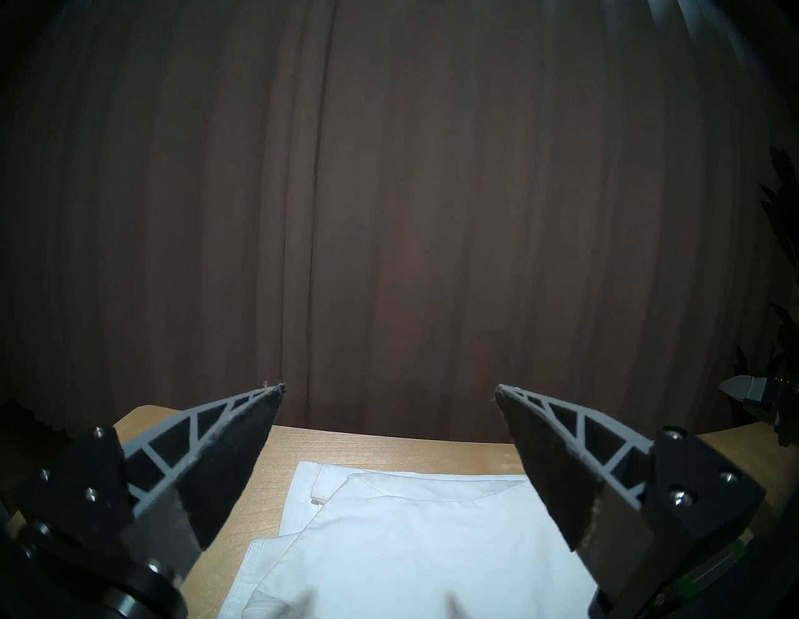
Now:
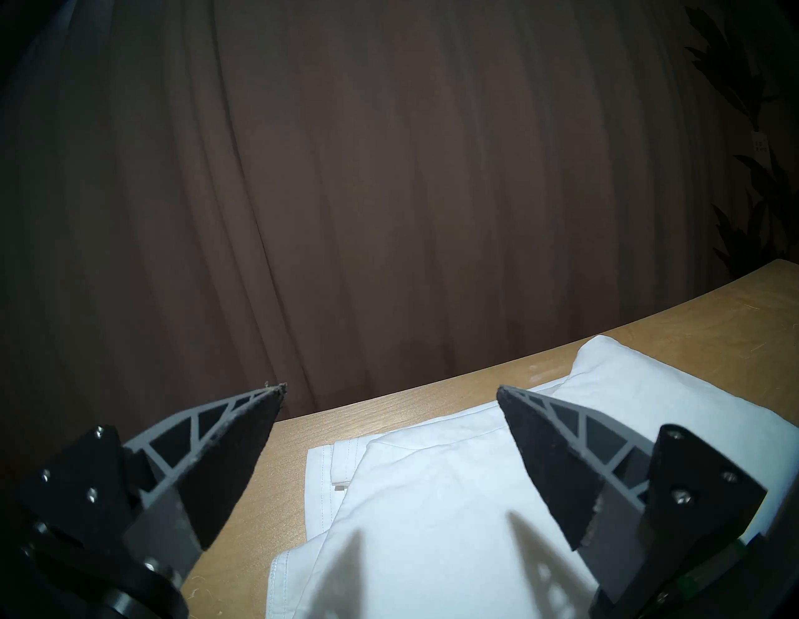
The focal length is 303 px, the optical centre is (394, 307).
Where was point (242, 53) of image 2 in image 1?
[349, 79]
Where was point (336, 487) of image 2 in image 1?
[313, 501]
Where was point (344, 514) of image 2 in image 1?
[315, 524]
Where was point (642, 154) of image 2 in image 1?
[684, 279]
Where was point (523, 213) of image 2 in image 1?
[554, 302]
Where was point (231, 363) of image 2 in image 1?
[248, 346]
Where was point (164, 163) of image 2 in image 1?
[250, 153]
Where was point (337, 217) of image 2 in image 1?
[385, 252]
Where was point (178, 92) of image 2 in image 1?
[281, 93]
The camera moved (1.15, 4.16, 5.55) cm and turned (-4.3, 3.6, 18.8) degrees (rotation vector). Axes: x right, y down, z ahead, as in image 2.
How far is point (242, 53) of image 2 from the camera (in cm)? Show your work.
In image 1: (349, 79)
Lens distortion: too large to triangulate
Depth by eye ≈ 62.9 cm
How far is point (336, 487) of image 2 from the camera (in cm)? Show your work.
In image 1: (313, 501)
Lens distortion: too large to triangulate
Depth by eye ≈ 22.5 cm
